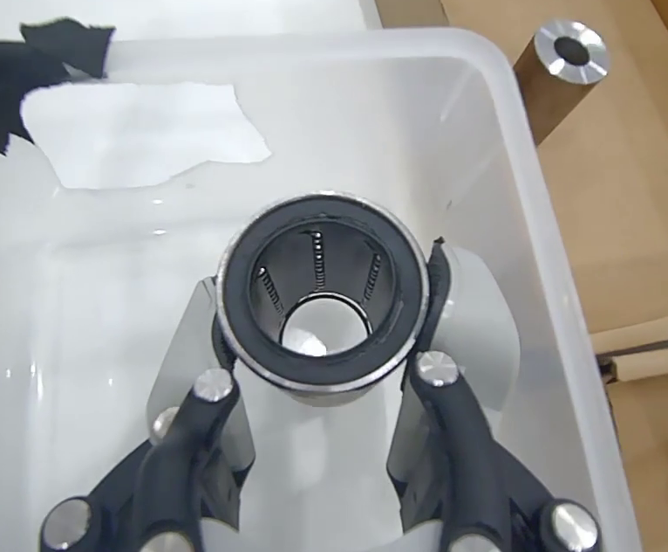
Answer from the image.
So how far away from us is the black-rimmed hollow bearing at pixel column 323, row 210 in this picture?
Approximately 11.1cm.
what is distance of the point at column 463, row 12 to the camera
25.3cm.
From the camera, how far is the point at column 357, row 102?
14.0cm, roughly.
